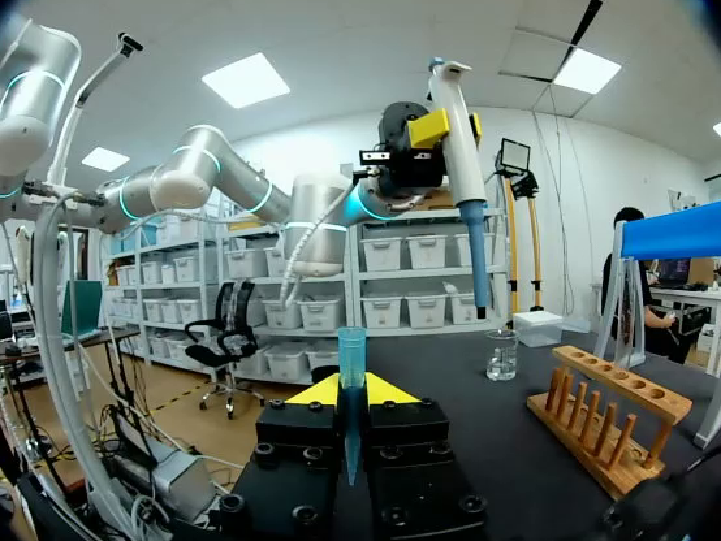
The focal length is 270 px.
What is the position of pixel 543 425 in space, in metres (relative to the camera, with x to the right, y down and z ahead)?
(0.234, 0.195, 0.249)

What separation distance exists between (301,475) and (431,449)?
0.132 ft

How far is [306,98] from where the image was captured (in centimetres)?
222.9

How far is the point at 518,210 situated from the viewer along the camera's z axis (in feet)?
7.366

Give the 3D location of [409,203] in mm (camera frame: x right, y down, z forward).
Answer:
(70, -96, 382)

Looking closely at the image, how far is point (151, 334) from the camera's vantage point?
8.264ft

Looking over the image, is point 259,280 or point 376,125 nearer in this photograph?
point 259,280

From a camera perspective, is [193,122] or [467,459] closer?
[467,459]

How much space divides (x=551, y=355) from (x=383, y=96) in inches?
103.03

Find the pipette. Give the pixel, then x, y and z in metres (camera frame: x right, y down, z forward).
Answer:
[460,168], at (0.074, -0.076, 0.184)

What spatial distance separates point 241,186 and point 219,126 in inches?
105.27

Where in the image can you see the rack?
[609, 409]

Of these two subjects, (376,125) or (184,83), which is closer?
(184,83)

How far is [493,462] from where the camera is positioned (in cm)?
21.1

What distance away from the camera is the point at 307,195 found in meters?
0.424

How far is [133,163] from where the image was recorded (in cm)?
263.0

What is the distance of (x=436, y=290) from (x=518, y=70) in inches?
85.96

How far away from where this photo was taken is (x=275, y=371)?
6.723ft

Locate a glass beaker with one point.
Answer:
(501, 354)

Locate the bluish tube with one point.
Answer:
(352,363)

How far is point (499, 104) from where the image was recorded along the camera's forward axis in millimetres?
2238
